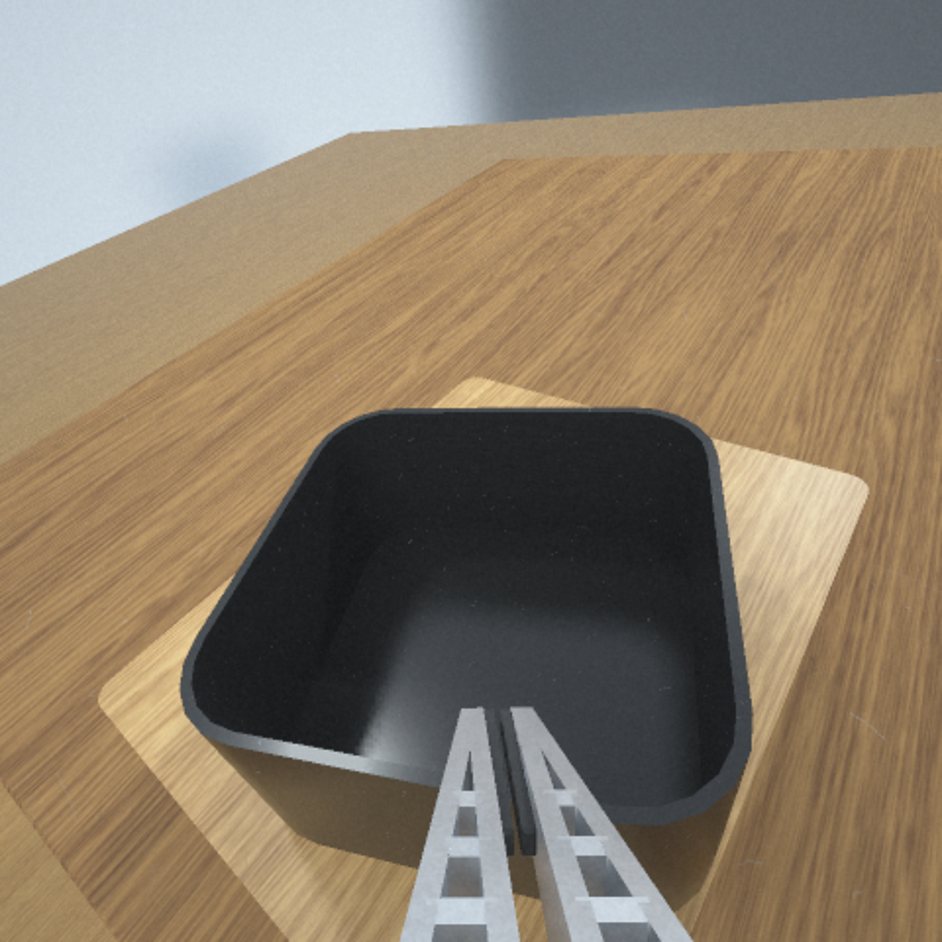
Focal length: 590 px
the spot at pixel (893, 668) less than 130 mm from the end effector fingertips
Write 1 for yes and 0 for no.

0

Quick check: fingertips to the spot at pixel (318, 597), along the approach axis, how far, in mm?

Along where the gripper points, the separation between its tips and the spot at pixel (318, 597) is 181 mm.

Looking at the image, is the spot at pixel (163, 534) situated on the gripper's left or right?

The lateral correction needed for the spot at pixel (163, 534) is to the left.

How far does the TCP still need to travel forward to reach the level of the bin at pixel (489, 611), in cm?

To be level with the bin at pixel (489, 611), the gripper must still advance 19.0 cm.

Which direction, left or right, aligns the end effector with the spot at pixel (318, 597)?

To grasp the spot at pixel (318, 597), the jaws have to slide left.

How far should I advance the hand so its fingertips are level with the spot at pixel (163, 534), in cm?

For the fingertips to be even with the spot at pixel (163, 534), the arm must advance 29.6 cm.

